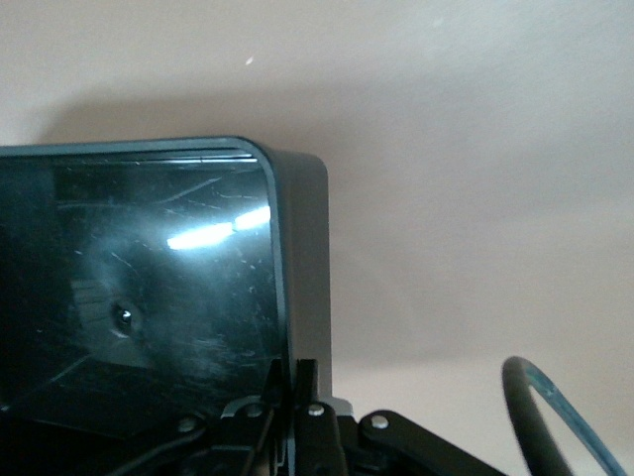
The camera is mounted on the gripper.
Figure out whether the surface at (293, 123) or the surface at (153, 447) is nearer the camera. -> the surface at (153, 447)
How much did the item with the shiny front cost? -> The photo can't tell me that.
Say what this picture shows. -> A dark, box-like object with a glossy, scratched front stands against a pale surface, with black gripper parts at the bottom of the view.
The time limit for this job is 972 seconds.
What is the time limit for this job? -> 972 seconds.
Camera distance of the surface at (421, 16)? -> approximately 261 mm
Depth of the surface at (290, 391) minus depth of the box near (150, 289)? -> approximately -116 mm
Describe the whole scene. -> A dark casing with rounded corners and a scratched, reflective front panel fills much of the left side, in front of a plain pale surface. Black mechanical parts with screws reach in along the bottom, and a dark cable loops up at the lower right. Bright light glares off the glossy panel.
